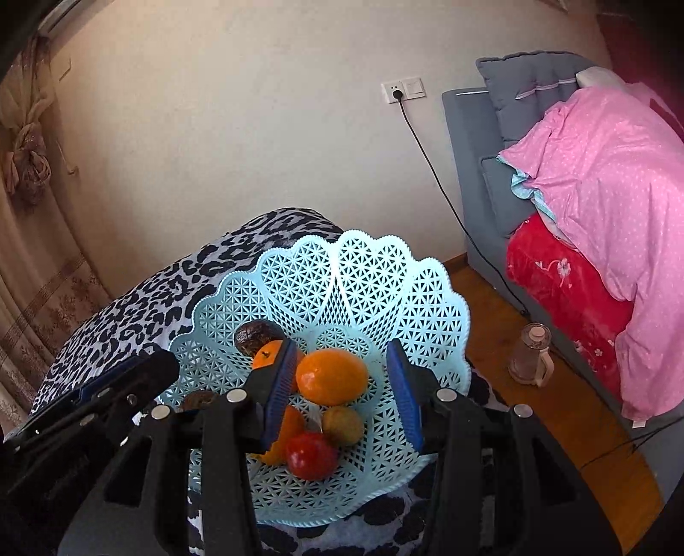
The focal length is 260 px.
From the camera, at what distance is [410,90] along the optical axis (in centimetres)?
82.2

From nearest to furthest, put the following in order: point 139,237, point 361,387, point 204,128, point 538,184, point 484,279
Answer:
point 361,387, point 538,184, point 204,128, point 139,237, point 484,279

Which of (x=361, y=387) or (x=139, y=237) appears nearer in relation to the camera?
(x=361, y=387)

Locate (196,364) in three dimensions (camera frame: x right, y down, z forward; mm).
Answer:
(-118, 70, 188)

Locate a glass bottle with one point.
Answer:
[531,361]

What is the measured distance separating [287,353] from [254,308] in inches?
5.49

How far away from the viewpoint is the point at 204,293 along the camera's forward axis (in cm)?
33.6

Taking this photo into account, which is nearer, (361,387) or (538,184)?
(361,387)

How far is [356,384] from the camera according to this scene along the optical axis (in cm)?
14.7

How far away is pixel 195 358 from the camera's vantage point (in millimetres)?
190

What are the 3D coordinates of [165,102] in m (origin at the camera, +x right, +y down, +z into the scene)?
(-0.641, -0.656, 0.643)

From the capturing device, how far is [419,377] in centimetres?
8.9

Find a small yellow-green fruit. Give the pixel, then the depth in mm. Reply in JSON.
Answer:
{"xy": [343, 425], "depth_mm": 132}

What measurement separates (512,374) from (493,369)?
0.08m

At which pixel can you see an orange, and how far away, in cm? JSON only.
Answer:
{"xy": [331, 376], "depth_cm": 14.6}

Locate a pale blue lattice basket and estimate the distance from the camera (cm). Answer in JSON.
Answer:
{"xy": [364, 277], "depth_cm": 21.7}

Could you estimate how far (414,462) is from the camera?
0.08 m

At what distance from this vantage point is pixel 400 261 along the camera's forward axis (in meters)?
0.19

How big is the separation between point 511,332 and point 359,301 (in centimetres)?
96.4

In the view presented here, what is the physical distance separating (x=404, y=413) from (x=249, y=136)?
97.6 centimetres

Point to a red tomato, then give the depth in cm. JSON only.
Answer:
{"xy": [310, 456], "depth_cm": 11.0}

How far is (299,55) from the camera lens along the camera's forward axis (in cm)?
68.3
